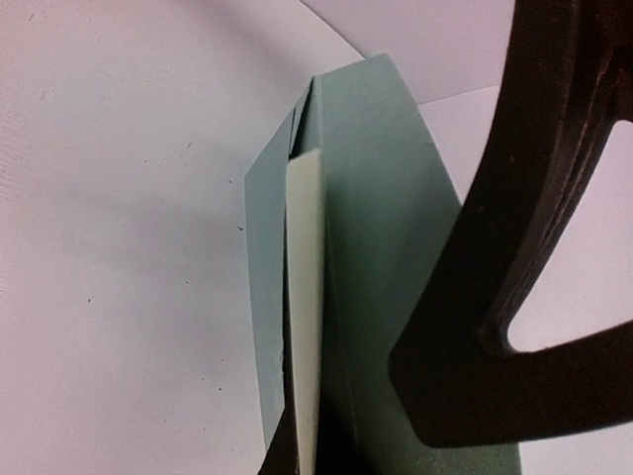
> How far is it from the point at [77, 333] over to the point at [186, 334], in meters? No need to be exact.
0.11
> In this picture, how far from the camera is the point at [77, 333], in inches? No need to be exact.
10
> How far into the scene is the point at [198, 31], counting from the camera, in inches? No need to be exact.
13
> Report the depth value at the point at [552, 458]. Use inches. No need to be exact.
13
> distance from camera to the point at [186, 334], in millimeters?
323
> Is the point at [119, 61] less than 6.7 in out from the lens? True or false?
False
